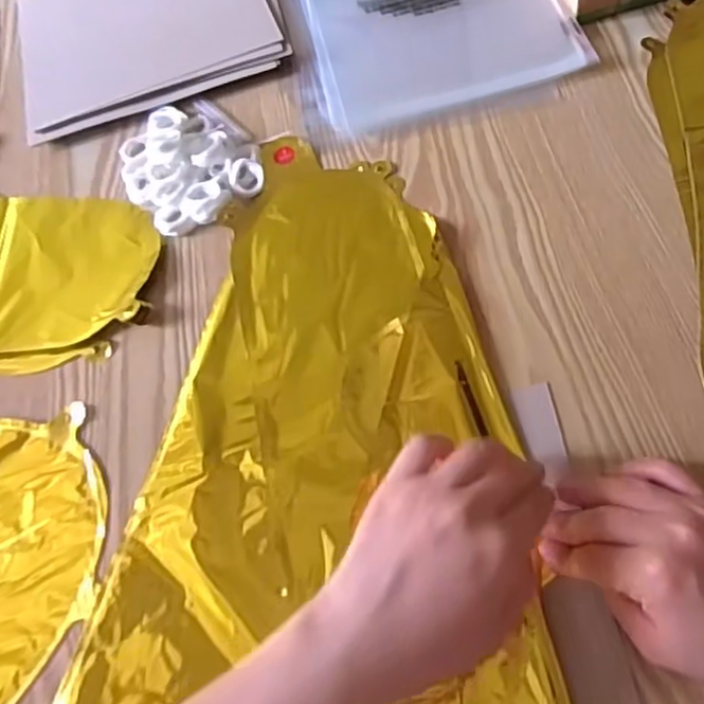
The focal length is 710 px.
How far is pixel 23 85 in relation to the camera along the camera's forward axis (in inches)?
23.83

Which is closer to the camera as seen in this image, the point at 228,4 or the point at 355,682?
the point at 355,682

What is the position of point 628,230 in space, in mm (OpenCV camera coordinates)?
(186, -80, 447)

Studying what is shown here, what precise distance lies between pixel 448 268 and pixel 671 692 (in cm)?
25.5

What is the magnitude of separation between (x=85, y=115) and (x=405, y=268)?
299 millimetres

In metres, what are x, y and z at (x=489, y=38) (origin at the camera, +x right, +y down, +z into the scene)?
(0.110, -0.254, 0.529)

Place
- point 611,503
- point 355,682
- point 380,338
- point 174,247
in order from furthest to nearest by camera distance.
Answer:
point 174,247
point 380,338
point 611,503
point 355,682

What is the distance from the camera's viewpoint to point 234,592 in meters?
0.431

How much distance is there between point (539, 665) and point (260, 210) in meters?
0.328

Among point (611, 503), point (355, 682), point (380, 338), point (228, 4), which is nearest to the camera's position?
point (355, 682)

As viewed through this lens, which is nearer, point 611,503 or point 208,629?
point 611,503

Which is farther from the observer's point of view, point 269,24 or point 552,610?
point 269,24

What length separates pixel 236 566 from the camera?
17.11 inches

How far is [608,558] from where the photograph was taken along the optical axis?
0.357 m

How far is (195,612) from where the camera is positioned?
1.425ft

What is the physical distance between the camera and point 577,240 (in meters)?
0.453

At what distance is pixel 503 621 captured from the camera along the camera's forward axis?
1.106 ft

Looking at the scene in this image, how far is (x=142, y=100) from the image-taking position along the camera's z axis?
0.582m

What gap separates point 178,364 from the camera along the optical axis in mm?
491

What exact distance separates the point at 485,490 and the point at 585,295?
0.521 feet

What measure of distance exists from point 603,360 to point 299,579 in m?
0.207

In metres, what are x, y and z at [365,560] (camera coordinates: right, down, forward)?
(0.010, 0.087, 0.344)

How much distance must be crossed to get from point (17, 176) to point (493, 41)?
38.0 centimetres
